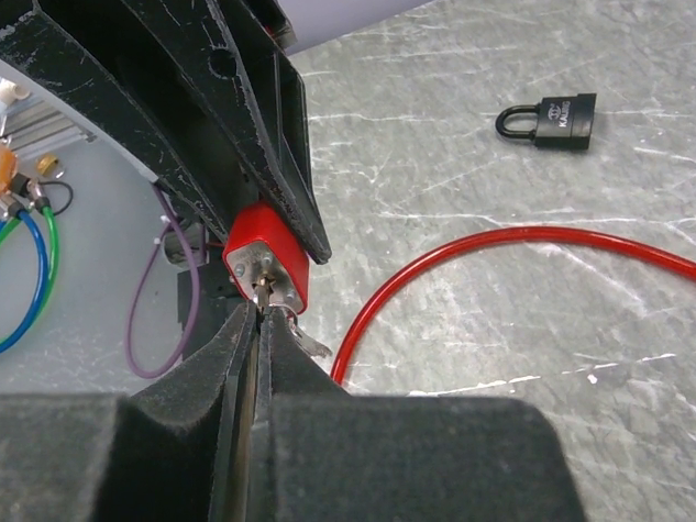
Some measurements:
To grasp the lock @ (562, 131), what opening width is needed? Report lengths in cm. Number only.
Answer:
5.1
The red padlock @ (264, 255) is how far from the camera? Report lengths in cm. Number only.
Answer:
15.2
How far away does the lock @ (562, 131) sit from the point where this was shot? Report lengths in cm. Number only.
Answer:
45.9
